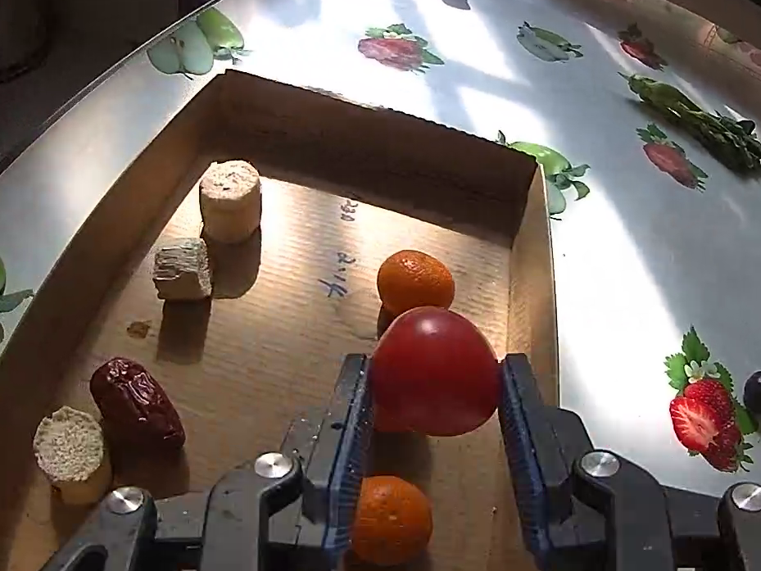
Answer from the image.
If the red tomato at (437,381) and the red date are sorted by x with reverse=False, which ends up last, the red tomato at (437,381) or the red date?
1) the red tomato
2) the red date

1

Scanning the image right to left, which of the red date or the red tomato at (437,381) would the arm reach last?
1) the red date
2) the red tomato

1

